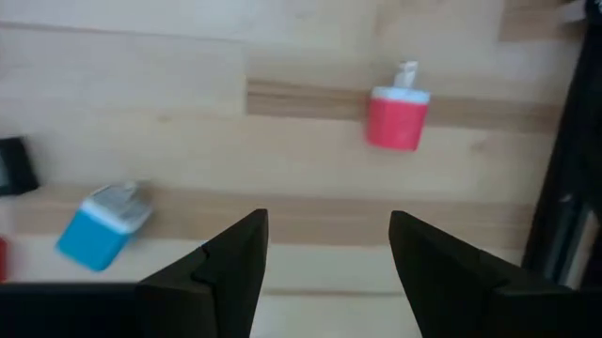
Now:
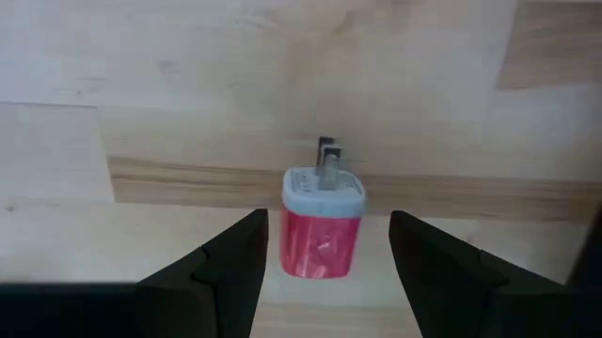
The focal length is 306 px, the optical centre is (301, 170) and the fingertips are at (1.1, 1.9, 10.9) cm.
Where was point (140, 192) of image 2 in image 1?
[265, 107]
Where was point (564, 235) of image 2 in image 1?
[539, 143]
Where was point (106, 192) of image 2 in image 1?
[240, 106]
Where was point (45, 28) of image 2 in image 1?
out of view
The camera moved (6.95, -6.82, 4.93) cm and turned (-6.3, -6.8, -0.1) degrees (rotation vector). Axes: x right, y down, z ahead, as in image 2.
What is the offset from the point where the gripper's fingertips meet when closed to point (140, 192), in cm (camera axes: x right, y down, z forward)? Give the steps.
Match in image 1: (265, 107)
Lens distortion: small
Without the rotation = (265, 107) rotated by (6.3, 6.8, 0.1) degrees = (301, 71)
Shift in x = 301 - 140 = 161 px
Pixels from centre = 301 - 301 = 0 px
Depth = (focal length · move right - pixels from centre · move ahead) / shift = (306 · 6.95 - 0 · 4.93) / 161 = (2126.7 - 0) / 161 = 2126.7 / 161 = 13.2 cm
Right of the camera = (x - centre x) · depth / focal length = (140 - 301) · 13.2 / 306 = -6.9 cm
Down from the camera = (y - centre y) · depth / focal length = (192 - 170) · 13.2 / 306 = 0.9 cm
From the fingertips = (right, down, depth) - fingertips = (-6.9, 0.9, 13.2) - (1.1, 1.9, 10.9) = (-8.0, -1.0, 2.3) cm
If I closed now, would that point be between the fingertips? no
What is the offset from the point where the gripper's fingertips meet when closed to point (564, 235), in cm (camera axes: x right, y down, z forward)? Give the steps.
Match in image 1: (539, 143)
Lens distortion: small
Without the rotation = (539, 143) rotated by (6.3, 6.8, 0.1) degrees = (609, 104)
Shift in y = 104 - 235 = -131 px
Pixels from centre = 104 - 170 = -66 px
Depth = (focal length · move down - pixels from centre · move ahead) / shift = (306 · (-6.82) - (-66) · 4.93) / (-131) = (-2086.92 - (-325.38)) / (-131) = -1761.54 / (-131) = 13.4 cm
Right of the camera ≈ 11.7 cm
Down from the camera ≈ 2.9 cm
From the fingertips = (right, down, depth) - fingertips = (11.7, 2.9, 13.4) - (1.1, 1.9, 10.9) = (10.6, 1.0, 2.5) cm
If I closed now, would that point be between the fingertips? no
